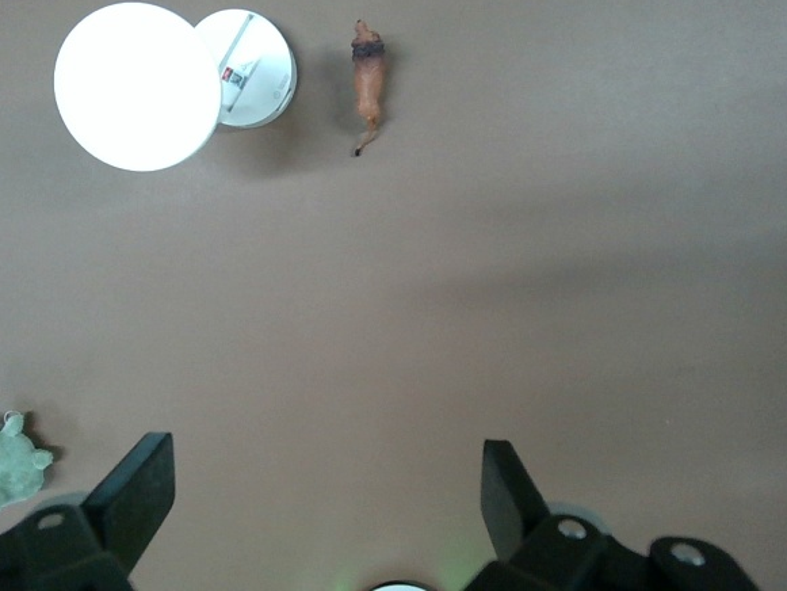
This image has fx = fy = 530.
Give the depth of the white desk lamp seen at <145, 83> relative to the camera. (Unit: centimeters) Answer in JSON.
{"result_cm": 37.8}
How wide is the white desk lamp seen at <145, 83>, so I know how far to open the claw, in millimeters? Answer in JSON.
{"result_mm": 106}
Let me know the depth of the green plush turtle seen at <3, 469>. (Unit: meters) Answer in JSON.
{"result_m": 0.639}
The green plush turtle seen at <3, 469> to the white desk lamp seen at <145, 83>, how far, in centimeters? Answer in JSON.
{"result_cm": 54.2}
